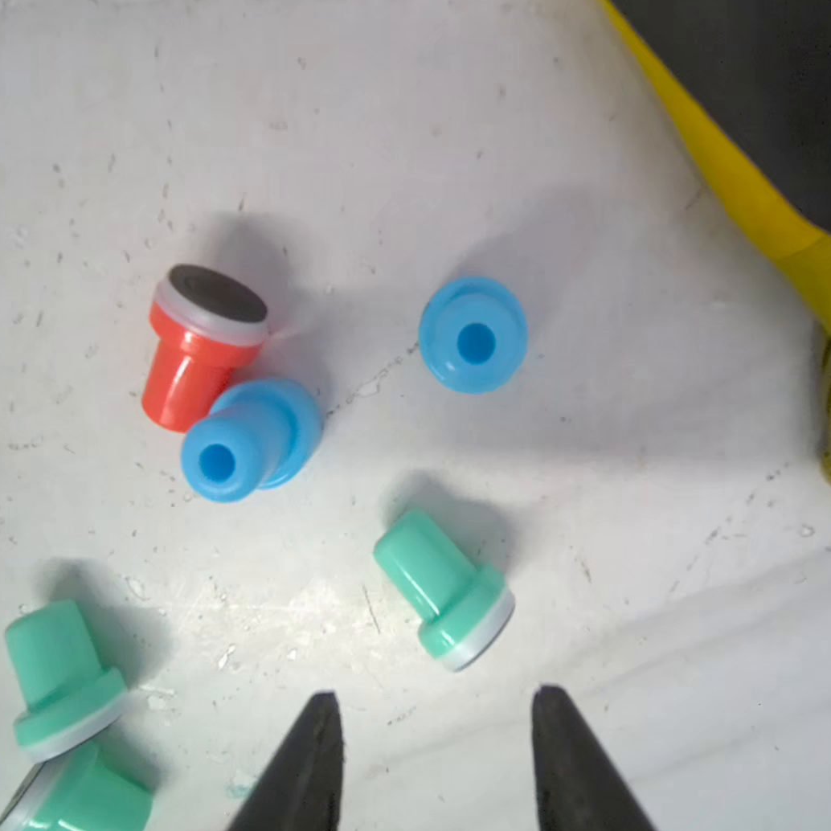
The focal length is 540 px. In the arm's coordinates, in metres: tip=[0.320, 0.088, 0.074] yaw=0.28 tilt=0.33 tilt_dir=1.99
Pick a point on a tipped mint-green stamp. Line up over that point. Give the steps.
Tipped mint-green stamp: pixel (443, 589)
Where the gripper would land: (443, 610)
Error right in the picture ≈ -0.001 m
Error up in the picture ≈ 0.003 m
Picture right, in the arm's axes = (cos(yaw), sin(yaw)) = (cos(0.28), sin(0.28)) = (0.961, 0.276)
Picture up, in the arm's axes = (-sin(yaw), cos(yaw)) = (-0.276, 0.961)
Move = error right * picture right + error up * picture up = -0.001 * (0.961, 0.276) + 0.003 * (-0.276, 0.961) = (-0.002, 0.003) m
Target = tip + move = (0.320, 0.088) + (-0.002, 0.003) = (0.318, 0.091) m
Distance to move = sqrt((-0.002)^2 + 0.003^2) = 0.004 m
Lined up already (within 0.02 m)? 0.004 < 0.02, so yes
